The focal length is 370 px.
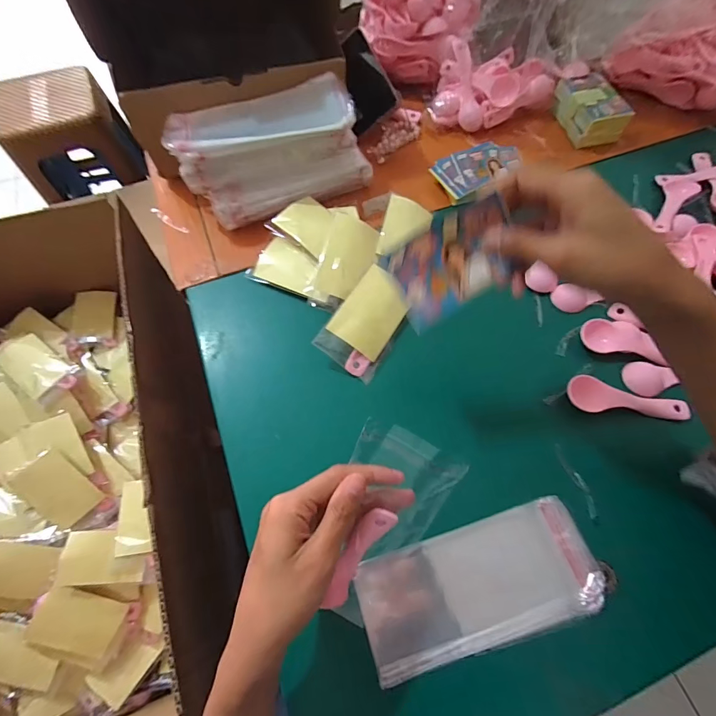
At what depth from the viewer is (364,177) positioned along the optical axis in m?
0.458

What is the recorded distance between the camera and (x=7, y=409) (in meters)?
0.510

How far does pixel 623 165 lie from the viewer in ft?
1.660

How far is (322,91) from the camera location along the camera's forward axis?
1.342 ft

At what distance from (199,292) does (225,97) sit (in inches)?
8.66

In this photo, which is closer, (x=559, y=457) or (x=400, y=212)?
(x=559, y=457)

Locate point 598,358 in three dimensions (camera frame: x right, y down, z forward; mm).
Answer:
(247, 0, 376)

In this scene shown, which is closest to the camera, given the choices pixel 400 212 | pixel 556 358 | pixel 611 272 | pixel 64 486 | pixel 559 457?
pixel 611 272

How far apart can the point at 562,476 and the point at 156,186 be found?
0.571 meters

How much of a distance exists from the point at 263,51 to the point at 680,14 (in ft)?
1.976

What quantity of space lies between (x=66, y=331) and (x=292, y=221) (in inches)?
17.25

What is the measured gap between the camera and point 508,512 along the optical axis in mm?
319

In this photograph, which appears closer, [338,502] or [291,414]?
[338,502]

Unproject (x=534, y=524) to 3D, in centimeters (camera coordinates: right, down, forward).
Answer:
(15.0, 14.2, 31.1)

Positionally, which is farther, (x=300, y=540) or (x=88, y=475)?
(x=88, y=475)

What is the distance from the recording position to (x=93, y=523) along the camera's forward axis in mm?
482

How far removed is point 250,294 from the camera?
410 millimetres

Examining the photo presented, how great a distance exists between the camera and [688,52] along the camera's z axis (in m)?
0.509

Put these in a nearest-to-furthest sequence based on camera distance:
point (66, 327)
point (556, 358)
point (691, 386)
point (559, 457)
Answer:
point (691, 386), point (559, 457), point (556, 358), point (66, 327)

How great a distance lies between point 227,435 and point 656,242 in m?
0.344

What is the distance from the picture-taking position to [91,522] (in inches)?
18.94

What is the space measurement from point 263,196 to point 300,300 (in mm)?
134

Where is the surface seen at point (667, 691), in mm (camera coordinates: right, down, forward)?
(744, 803, 878)
